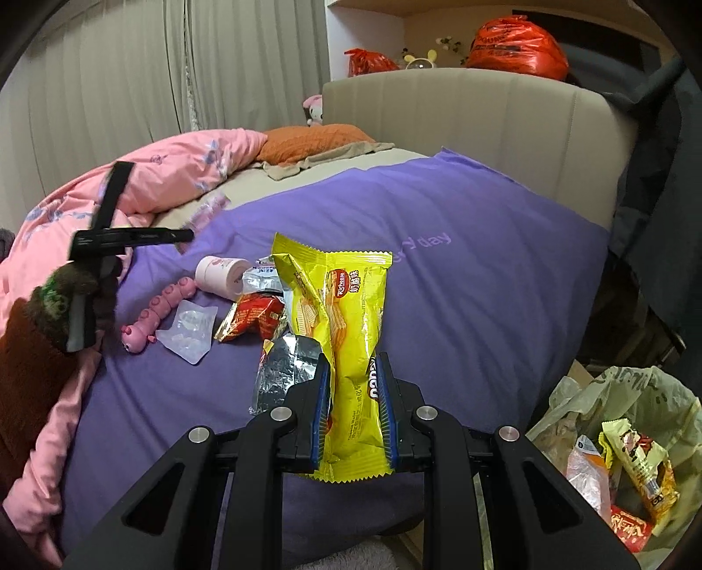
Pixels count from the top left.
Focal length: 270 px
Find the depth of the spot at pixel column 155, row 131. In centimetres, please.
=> Somewhere near 126.7 cm.
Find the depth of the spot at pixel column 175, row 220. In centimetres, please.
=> Somewhere near 55.2 cm.
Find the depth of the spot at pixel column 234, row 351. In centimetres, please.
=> Somewhere near 24.8 cm.
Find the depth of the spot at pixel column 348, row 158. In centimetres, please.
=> Somewhere near 80.9 cm.
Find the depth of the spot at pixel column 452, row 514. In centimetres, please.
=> Somewhere near 3.9 cm.
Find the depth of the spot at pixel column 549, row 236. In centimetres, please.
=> Somewhere near 36.1 cm.
